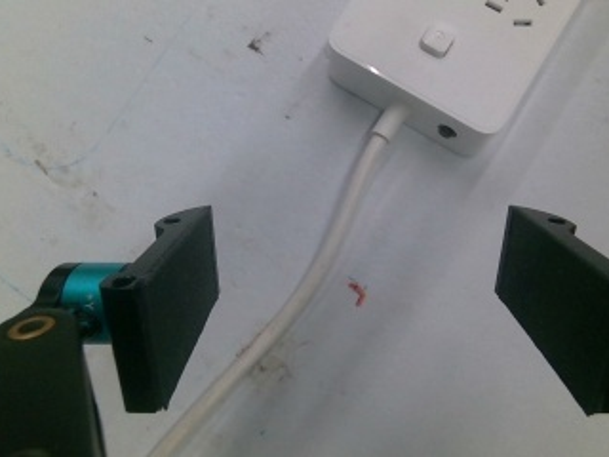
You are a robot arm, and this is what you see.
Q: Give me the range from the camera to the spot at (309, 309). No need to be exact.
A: about 0.19 m
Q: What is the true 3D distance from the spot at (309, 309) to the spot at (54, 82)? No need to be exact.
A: about 0.18 m
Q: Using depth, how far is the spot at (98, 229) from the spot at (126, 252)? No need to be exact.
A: about 0.02 m
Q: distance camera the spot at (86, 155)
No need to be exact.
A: about 0.22 m
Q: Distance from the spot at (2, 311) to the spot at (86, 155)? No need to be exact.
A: about 0.09 m
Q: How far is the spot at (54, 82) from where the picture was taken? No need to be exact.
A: about 0.22 m
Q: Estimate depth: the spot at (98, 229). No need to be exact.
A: about 0.21 m
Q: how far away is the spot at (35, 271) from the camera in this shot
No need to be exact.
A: about 0.21 m
